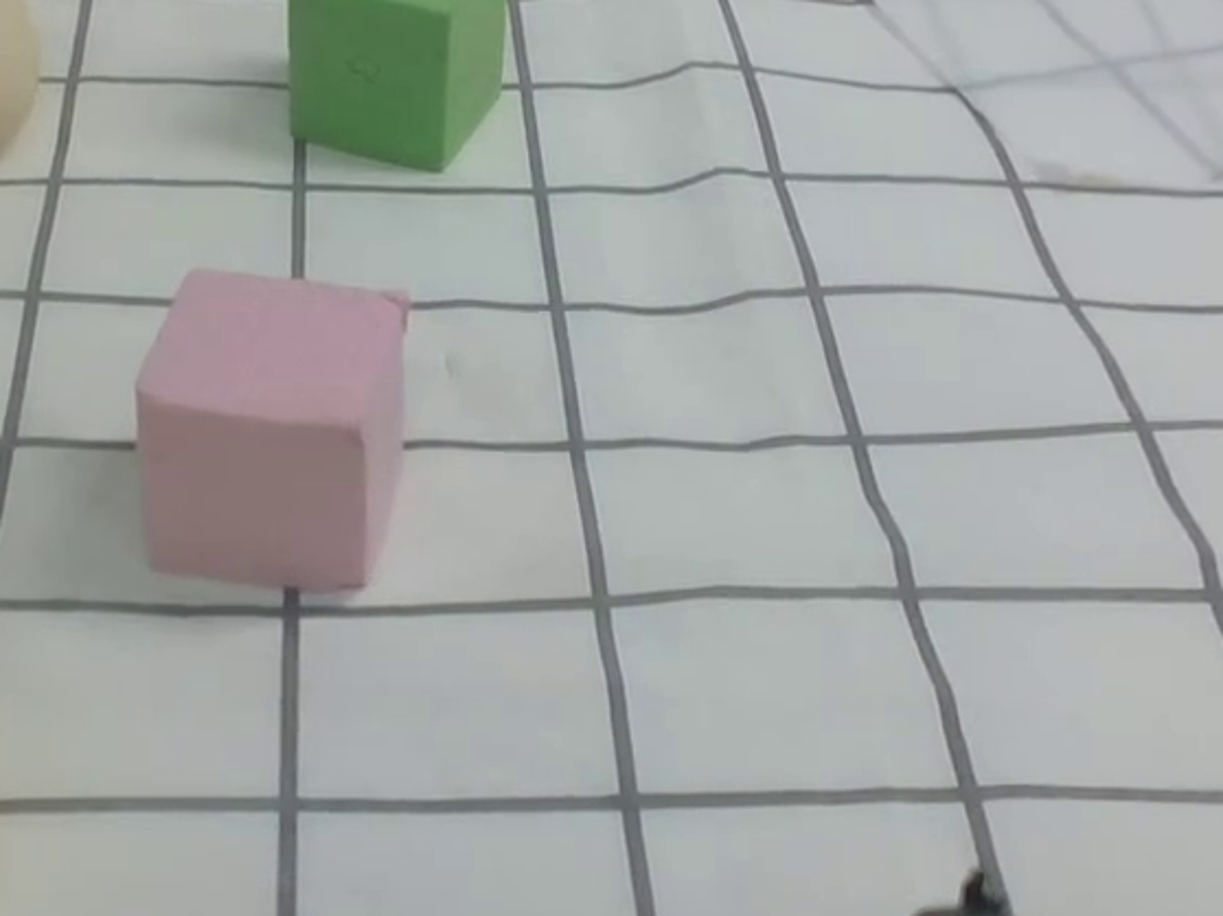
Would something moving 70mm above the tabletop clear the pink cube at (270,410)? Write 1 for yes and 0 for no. 1
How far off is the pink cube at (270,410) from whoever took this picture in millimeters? 289mm
